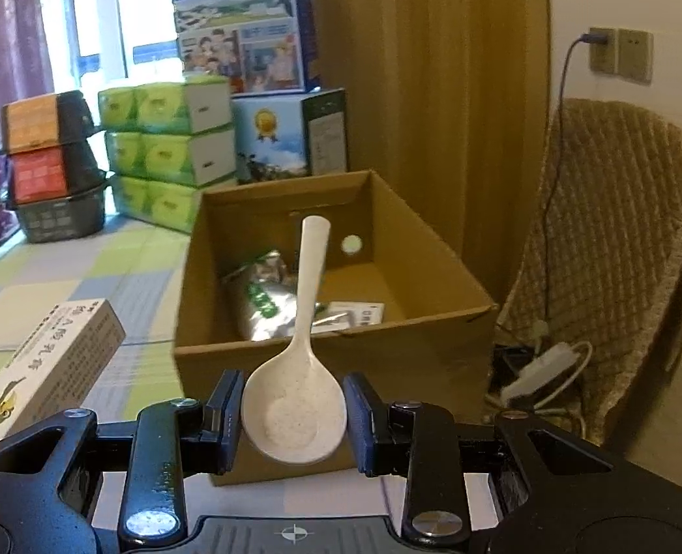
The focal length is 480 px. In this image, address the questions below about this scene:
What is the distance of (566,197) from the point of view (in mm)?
847

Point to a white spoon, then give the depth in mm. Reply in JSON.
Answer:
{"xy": [298, 389], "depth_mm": 148}

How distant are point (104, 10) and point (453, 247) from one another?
5.079 ft

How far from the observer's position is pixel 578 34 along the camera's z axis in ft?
2.608

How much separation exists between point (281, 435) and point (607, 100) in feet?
2.919

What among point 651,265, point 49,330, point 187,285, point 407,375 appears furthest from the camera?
point 651,265

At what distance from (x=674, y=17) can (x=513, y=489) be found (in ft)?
2.625

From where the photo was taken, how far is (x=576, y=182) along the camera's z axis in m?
0.814

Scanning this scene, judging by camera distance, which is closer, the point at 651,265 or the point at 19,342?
the point at 19,342

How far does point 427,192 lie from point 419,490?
0.960 metres

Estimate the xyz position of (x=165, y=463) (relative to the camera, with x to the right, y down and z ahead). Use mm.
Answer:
(-28, 30, 71)

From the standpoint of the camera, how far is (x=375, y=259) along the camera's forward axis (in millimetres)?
646

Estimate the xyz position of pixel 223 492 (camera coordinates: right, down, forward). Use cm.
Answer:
(-8.6, 16.3, 33.7)

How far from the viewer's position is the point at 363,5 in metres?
0.795

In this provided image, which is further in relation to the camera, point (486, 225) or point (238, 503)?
point (486, 225)

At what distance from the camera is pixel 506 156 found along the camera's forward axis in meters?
0.991

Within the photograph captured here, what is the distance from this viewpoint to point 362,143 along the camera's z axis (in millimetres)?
917

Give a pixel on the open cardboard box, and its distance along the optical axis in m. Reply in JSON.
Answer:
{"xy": [426, 337], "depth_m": 0.311}

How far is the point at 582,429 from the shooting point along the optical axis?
760mm
